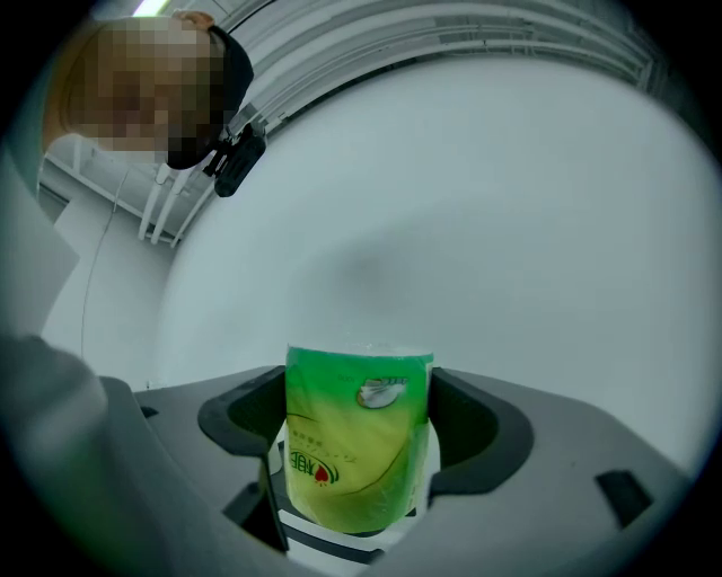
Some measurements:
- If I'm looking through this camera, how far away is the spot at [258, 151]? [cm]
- ~11.2 cm
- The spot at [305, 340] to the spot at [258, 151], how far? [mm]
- ~218 mm
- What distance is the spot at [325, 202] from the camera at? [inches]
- ~10.9 in
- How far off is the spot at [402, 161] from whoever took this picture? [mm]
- ~229 mm
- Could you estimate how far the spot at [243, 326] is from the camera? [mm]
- ~289 mm
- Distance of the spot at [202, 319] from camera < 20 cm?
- no
